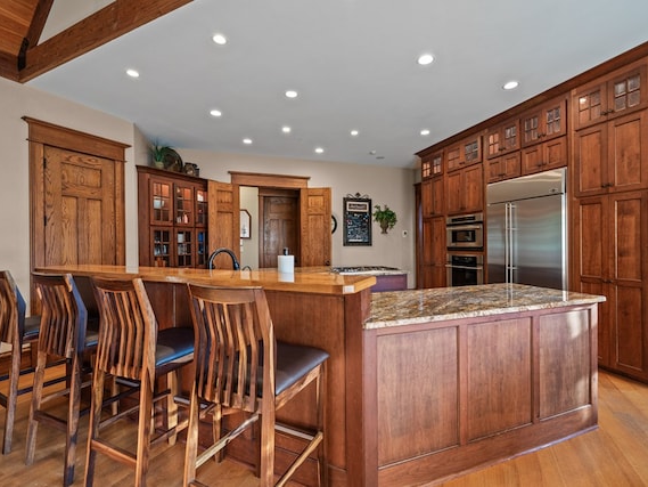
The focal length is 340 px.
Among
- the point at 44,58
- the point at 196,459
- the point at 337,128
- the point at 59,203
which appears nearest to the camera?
the point at 196,459

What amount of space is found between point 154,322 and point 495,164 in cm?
413

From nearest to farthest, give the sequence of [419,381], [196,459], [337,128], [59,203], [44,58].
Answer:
[196,459] → [419,381] → [44,58] → [59,203] → [337,128]

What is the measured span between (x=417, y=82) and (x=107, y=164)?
3604 millimetres

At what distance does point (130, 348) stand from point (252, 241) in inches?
218

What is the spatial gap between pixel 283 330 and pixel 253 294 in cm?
54

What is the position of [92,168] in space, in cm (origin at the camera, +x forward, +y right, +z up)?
(396, -261, 85)

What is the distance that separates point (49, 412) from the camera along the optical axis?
8.22 ft

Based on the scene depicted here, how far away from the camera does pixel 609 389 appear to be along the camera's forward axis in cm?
264

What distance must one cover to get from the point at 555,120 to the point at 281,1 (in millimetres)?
2909

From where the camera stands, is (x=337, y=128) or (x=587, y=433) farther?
(x=337, y=128)

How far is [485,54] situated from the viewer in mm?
2712

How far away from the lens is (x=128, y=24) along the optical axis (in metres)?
2.48

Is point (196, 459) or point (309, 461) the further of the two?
point (309, 461)

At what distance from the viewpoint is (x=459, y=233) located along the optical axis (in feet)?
15.7

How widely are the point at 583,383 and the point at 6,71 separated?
524cm

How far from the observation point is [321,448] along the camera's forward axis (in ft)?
5.18

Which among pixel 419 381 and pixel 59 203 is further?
pixel 59 203

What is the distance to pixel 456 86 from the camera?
10.8 feet

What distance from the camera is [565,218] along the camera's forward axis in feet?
10.5

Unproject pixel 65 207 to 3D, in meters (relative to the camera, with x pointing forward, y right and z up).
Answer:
(3.73, -2.74, 0.39)

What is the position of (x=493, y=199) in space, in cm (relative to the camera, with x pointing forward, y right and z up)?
(414, 213, 56)

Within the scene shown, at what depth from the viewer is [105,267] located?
242 cm
